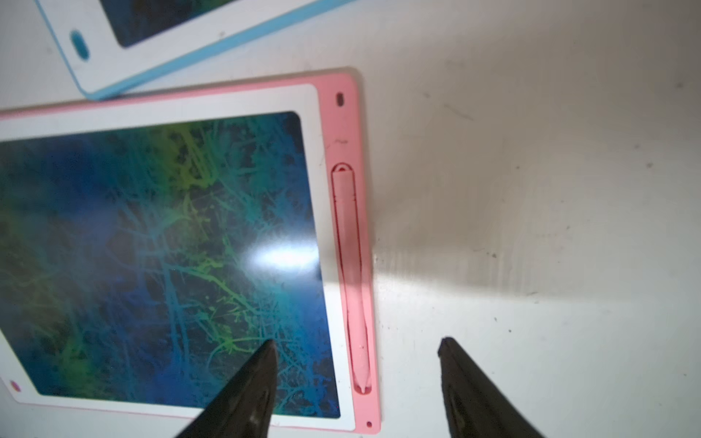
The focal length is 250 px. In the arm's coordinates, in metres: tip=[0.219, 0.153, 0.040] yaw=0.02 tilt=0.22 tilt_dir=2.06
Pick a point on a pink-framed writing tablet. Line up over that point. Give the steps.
Pink-framed writing tablet: pixel (183, 206)
Spot straight below the gripper: (359, 306)
Error right in the image ≈ -0.085 m
Error up in the image ≈ 0.048 m
Image right, in the arm's axes = (cos(yaw), sin(yaw)) = (cos(0.02), sin(0.02)) = (1.000, 0.020)
Image up, in the arm's axes = (-sin(yaw), cos(yaw)) = (-0.020, 1.000)
Move = error right × image right + error up × image up = -0.085 × (1.000, 0.020) + 0.048 × (-0.020, 1.000) = (-0.086, 0.046) m
New position = tip + move = (0.219, 0.153) + (-0.086, 0.046) = (0.133, 0.199) m
Length of the move = √((-0.086)² + 0.046²) = 0.098 m
Lined up before the move (within 0.02 m)? 0.098 ≥ 0.02, so no
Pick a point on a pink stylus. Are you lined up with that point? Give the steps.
Pink stylus: pixel (341, 174)
Spot straight below the gripper: (359, 306)
Error right in the image ≈ -0.008 m
Error up in the image ≈ 0.063 m
Image right, in the arm's axes = (cos(yaw), sin(yaw)) = (cos(0.02), sin(0.02)) = (1.000, 0.020)
Image up, in the arm's axes = (-sin(yaw), cos(yaw)) = (-0.020, 1.000)
Move = error right × image right + error up × image up = -0.008 × (1.000, 0.020) + 0.063 × (-0.020, 1.000) = (-0.009, 0.063) m
New position = tip + move = (0.219, 0.153) + (-0.009, 0.063) = (0.210, 0.216) m
Length of the move = √((-0.009)² + 0.063²) = 0.064 m
Lined up (within 0.02 m)? 0.064 ≥ 0.02, so no
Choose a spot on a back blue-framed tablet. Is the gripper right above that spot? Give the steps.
Back blue-framed tablet: pixel (125, 41)
Spot straight below the gripper: (359, 306)
Error right in the image ≈ -0.096 m
Error up in the image ≈ 0.112 m
Image right, in the arm's axes = (cos(yaw), sin(yaw)) = (cos(0.02), sin(0.02)) = (1.000, 0.020)
Image up, in the arm's axes = (-sin(yaw), cos(yaw)) = (-0.020, 1.000)
Move = error right × image right + error up × image up = -0.096 × (1.000, 0.020) + 0.112 × (-0.020, 1.000) = (-0.098, 0.110) m
New position = tip + move = (0.219, 0.153) + (-0.098, 0.110) = (0.121, 0.263) m
Length of the move = √((-0.098)² + 0.110²) = 0.147 m
Lined up (within 0.02 m)? 0.147 ≥ 0.02, so no
